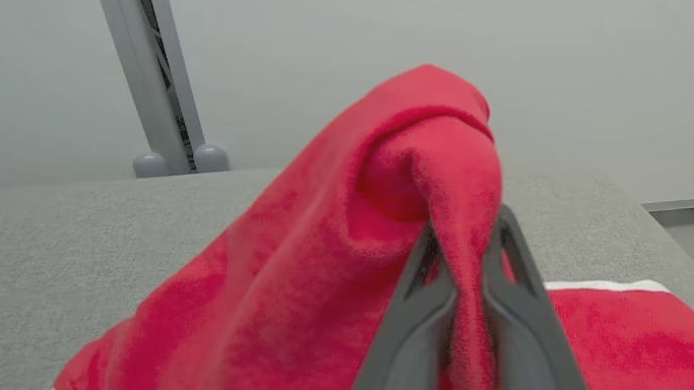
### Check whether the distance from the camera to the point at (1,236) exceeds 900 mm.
no

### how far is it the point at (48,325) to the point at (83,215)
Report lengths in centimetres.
10.3

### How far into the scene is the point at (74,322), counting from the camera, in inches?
11.2

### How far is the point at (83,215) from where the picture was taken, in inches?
14.6

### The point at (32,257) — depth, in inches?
13.2

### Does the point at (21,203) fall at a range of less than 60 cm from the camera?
yes

